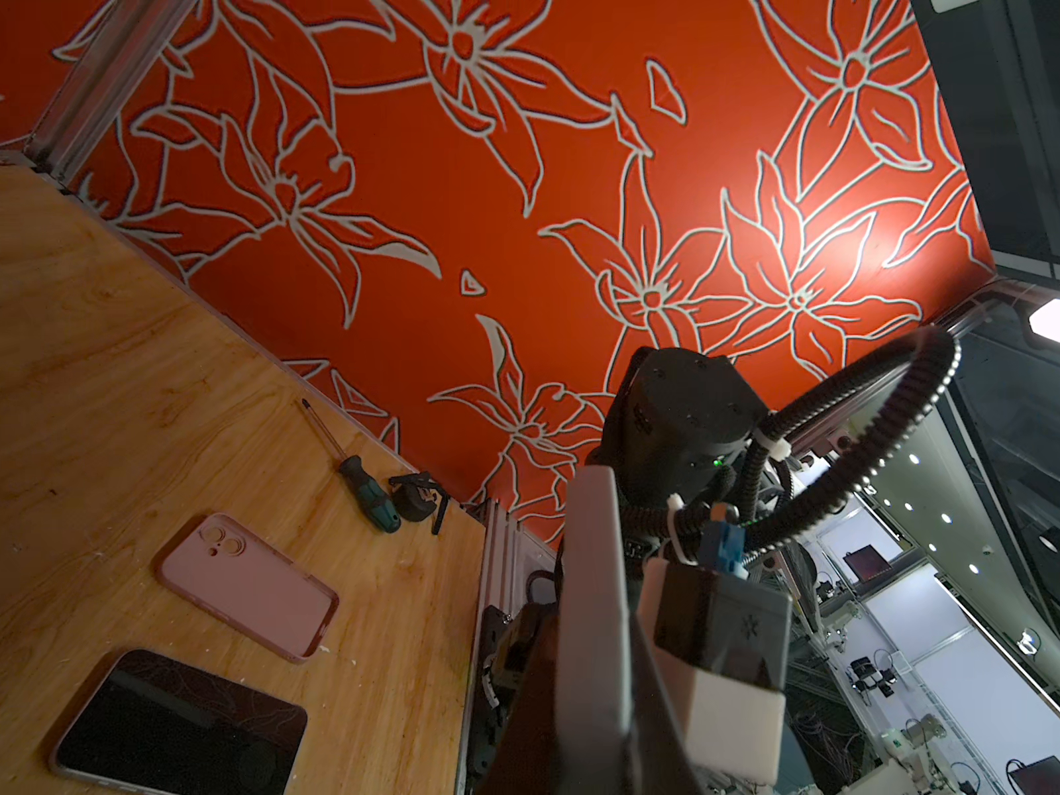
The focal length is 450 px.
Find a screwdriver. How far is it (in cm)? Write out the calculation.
Pixel: (370, 495)
Edge pixels: (305, 410), (395, 530)
Size in pixels = √((395 - 305)² + (530 - 410)²) = 150 px
Physical size ≈ 19.8 cm
Depth = focal length × physical size / size in pixels = 450 × 19.8 / 150 = 59.4 cm
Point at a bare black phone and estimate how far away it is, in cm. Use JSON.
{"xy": [171, 730], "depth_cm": 31.7}
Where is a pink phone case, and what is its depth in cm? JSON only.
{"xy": [224, 567], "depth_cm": 40.9}
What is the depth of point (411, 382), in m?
0.734
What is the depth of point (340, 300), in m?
0.668
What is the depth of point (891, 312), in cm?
76.7
